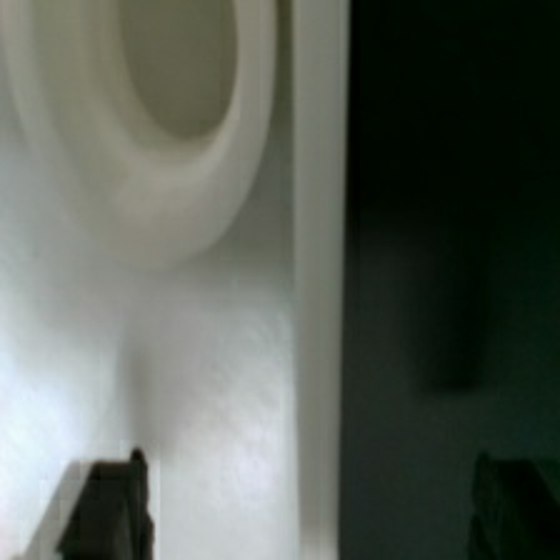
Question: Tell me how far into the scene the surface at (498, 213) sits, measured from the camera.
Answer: From the viewpoint of this photo, the surface at (498, 213) is 8.6 centimetres away.

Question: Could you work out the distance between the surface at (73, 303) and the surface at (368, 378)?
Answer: The actual distance between the surface at (73, 303) and the surface at (368, 378) is close to 6.8 centimetres.

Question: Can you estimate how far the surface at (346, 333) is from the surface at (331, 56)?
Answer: The surface at (346, 333) lies at a distance from the surface at (331, 56) of about 3.5 centimetres.

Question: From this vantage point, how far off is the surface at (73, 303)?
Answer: The distance from the camera to the surface at (73, 303) comes out to 8.8 centimetres.

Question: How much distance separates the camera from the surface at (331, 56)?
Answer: In this image, the depth of the surface at (331, 56) is roughly 7.7 centimetres.

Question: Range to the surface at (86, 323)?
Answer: From the viewpoint of this photo, the surface at (86, 323) is 8.9 centimetres away.

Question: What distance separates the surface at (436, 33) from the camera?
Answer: The distance between the lens and the surface at (436, 33) is 7.8 centimetres.

